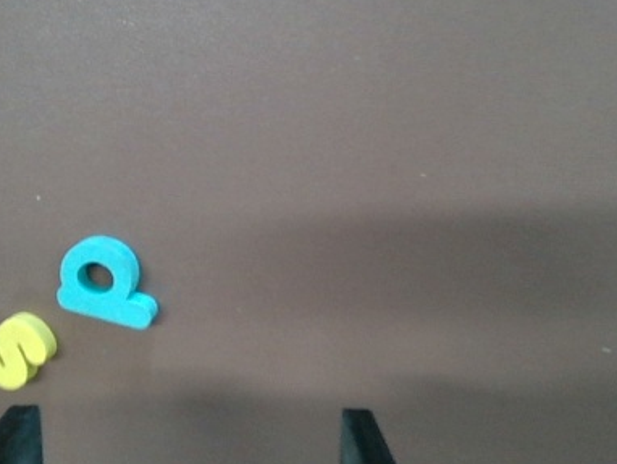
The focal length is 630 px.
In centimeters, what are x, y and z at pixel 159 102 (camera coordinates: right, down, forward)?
(-4.6, -4.0, 18.9)

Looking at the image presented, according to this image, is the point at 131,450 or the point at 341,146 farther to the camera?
the point at 131,450

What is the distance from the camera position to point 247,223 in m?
0.20

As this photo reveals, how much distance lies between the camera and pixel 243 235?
19.6 cm

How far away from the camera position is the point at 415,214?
0.19m

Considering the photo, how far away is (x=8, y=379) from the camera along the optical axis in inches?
7.84

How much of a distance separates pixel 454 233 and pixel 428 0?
6.8cm

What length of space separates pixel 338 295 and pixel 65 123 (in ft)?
0.34

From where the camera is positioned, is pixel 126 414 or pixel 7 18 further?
pixel 126 414

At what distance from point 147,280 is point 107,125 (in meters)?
0.05

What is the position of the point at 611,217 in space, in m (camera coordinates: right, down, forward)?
(0.087, -0.005, 0.191)

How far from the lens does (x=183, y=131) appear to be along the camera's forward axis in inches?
7.49

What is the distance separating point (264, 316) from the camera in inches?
7.90

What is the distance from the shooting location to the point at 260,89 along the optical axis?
0.19 metres

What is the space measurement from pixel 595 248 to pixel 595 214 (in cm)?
1.0

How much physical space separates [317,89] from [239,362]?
90mm

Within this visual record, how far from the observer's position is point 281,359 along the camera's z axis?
203mm

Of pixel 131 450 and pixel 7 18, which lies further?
pixel 131 450

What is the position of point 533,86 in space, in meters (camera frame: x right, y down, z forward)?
(0.064, -0.042, 0.185)

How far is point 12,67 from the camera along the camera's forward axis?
0.19 metres

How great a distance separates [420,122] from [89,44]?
0.341 ft
